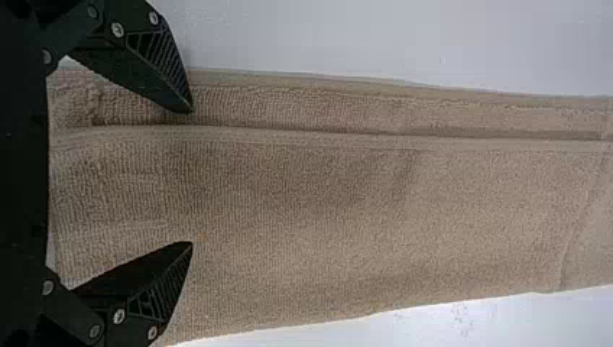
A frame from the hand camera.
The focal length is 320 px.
(1) How much distance separates the camera from pixel column 62, row 120? (in m) No need to be exact.
Solution: roughly 0.17 meters
(2) Tell me the distance from the camera to pixel column 563, row 265. (in m) No need to be exact.
Solution: roughly 0.30 meters
(3) How far off is pixel column 467, row 99 from pixel column 563, row 265? (in m) No need to be exact.
Solution: roughly 0.21 meters
(4) pixel column 334, row 250 or pixel column 133, row 301 nearer to camera
Solution: pixel column 133, row 301
(5) In this picture, how far from the camera is pixel column 112, row 138? (in m) No need to be exact.
Solution: roughly 0.18 meters
(6) Need depth of pixel column 467, row 99 from the camera. (in m) No need to be exact.
Solution: roughly 0.23 meters
(7) How far is pixel column 190, row 282 from me, looking through this camera? (in m) No need to be exact.
Solution: roughly 0.21 meters
(8) dist pixel column 334, row 250 to pixel column 133, row 301? (in m) No need to be exact.
Solution: roughly 0.14 meters
